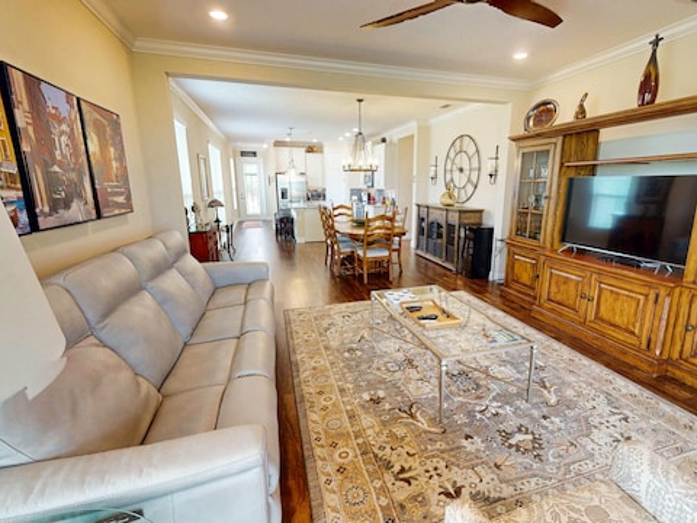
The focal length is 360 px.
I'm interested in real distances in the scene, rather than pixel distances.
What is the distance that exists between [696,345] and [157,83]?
479 centimetres

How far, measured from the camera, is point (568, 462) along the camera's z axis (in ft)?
5.49

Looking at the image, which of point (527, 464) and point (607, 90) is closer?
point (527, 464)

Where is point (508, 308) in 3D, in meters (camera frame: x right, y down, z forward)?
(1.76, 0.51, 3.75)

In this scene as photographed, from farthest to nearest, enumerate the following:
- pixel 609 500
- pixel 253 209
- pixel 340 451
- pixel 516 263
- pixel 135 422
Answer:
pixel 253 209 > pixel 516 263 > pixel 340 451 > pixel 135 422 > pixel 609 500

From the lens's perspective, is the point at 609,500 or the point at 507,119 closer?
the point at 609,500

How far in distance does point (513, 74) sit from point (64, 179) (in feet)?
14.1

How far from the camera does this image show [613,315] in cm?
273

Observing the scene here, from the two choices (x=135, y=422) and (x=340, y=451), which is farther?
(x=340, y=451)

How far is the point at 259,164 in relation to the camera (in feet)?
38.9

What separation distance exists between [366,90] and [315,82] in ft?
1.81

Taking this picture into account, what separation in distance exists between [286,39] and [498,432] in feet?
11.2

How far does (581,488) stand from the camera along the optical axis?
110 centimetres

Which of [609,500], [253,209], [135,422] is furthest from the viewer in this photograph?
[253,209]

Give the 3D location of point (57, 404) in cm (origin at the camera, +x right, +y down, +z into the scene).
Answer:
(-89, 44, 118)

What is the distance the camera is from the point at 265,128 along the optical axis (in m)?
8.34

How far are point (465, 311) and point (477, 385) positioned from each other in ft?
1.84

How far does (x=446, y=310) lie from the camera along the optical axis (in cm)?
267

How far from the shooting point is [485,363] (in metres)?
2.60

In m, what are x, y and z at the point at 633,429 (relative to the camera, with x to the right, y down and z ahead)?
(1.59, 0.93, 1.86)

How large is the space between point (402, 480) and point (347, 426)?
46 cm

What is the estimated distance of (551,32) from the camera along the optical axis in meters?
2.84

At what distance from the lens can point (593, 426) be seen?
6.23 feet
